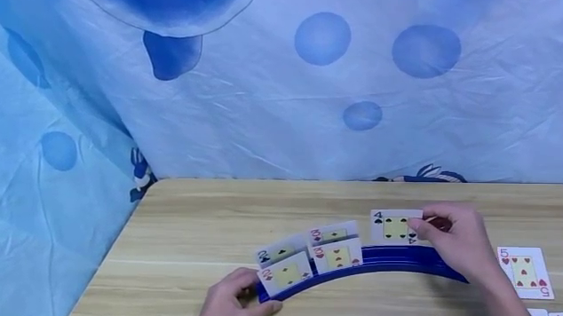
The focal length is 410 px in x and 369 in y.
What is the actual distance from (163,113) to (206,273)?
275 mm

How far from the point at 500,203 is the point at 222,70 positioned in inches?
18.47

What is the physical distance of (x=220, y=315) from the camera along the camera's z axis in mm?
497

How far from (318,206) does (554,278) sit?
0.37 metres

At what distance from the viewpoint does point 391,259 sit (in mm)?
543

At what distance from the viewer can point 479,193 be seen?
62.8 centimetres

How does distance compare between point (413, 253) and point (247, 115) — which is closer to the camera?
point (413, 253)

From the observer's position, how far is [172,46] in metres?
0.59

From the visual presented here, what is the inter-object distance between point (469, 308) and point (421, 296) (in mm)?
65

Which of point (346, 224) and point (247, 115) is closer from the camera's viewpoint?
point (346, 224)

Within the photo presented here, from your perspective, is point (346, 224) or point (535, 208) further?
point (535, 208)

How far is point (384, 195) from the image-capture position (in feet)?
2.26

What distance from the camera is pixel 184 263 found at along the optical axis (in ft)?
2.08

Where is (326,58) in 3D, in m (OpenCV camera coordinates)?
(0.061, -0.146, 0.554)

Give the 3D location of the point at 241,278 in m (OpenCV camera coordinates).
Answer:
(-0.049, 0.172, 0.546)

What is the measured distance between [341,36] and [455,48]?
5.75 inches

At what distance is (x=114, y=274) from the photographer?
646 millimetres

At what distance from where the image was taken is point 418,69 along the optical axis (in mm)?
534

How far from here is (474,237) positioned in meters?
0.41

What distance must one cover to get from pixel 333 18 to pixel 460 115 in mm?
233

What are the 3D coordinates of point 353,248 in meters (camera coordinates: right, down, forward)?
(0.094, 0.133, 0.530)
